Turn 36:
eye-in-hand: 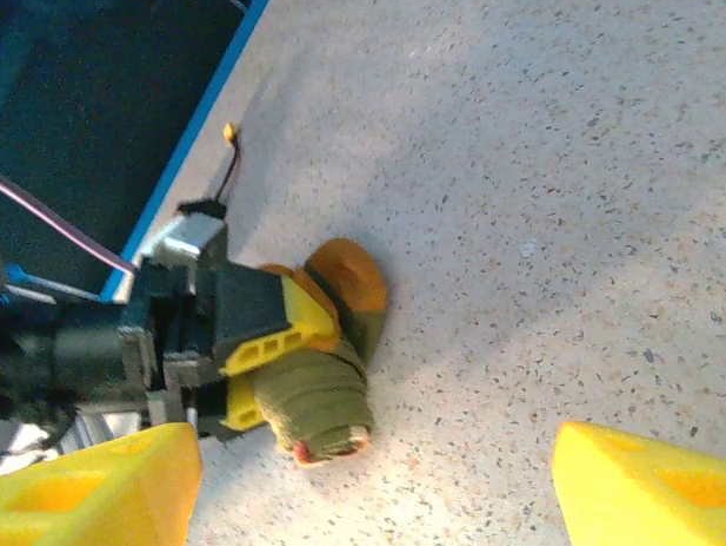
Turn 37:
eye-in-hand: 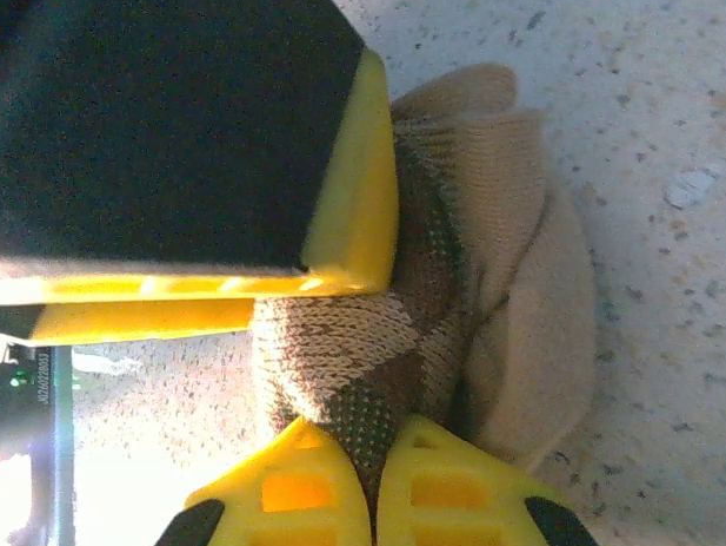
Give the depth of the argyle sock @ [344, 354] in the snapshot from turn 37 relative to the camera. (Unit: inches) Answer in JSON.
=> {"estimate_in": 3}
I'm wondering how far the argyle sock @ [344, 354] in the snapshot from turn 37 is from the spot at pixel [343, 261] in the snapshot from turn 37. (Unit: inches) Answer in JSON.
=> {"estimate_in": 1}
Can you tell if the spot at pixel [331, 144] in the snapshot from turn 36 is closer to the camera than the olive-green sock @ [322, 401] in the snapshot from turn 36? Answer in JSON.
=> {"estimate": false}
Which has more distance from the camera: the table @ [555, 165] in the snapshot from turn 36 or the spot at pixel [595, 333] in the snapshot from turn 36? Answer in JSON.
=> {"estimate": "table @ [555, 165] in the snapshot from turn 36"}
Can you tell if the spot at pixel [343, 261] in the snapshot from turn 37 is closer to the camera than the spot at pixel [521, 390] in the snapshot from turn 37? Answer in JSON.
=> {"estimate": true}
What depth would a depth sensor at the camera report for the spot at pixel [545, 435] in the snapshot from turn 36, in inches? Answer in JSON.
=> {"estimate_in": 7}
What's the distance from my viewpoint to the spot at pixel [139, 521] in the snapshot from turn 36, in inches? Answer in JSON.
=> {"estimate_in": 3}
